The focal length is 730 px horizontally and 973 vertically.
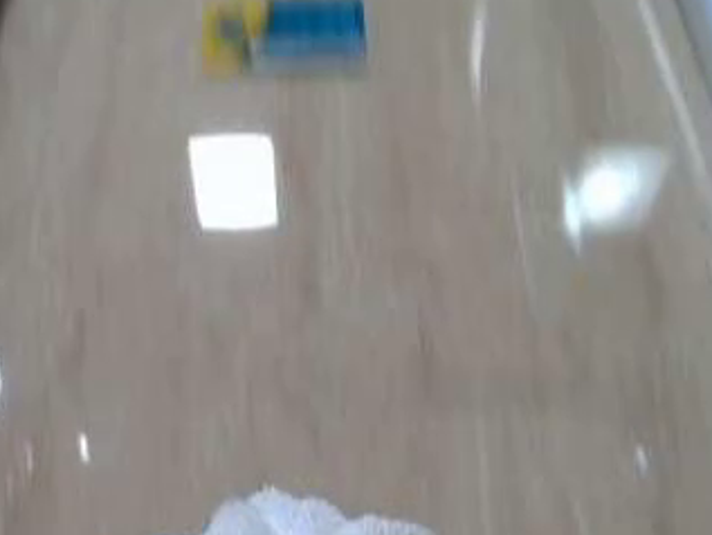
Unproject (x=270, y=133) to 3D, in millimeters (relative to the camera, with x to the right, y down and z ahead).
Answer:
(-56, -63, 469)

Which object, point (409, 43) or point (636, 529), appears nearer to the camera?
point (636, 529)

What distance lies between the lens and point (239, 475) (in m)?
0.35

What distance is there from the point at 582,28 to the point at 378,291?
0.22m

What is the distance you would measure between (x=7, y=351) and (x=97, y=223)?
3.16 inches

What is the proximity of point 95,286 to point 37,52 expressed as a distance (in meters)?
0.17

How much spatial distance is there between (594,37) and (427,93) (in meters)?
0.12

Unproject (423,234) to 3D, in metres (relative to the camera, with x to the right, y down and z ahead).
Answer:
(0.036, -0.013, 0.435)

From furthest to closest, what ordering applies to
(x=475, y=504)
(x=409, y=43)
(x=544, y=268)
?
(x=409, y=43), (x=544, y=268), (x=475, y=504)

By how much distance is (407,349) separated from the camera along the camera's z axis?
39.5 cm

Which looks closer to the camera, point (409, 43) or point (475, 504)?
point (475, 504)

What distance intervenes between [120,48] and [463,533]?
334 millimetres

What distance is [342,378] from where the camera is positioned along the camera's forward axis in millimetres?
383

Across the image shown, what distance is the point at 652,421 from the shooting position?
385 mm

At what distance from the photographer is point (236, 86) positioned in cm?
48.8

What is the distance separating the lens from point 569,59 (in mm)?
515

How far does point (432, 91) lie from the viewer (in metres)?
0.49

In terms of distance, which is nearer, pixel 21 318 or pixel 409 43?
pixel 21 318

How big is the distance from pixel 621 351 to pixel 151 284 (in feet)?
0.83

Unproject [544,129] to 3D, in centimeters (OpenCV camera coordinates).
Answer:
(11.3, -6.3, 48.2)

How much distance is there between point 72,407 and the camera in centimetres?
36.4

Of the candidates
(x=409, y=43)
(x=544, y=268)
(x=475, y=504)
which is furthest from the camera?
(x=409, y=43)

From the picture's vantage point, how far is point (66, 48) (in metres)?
0.50
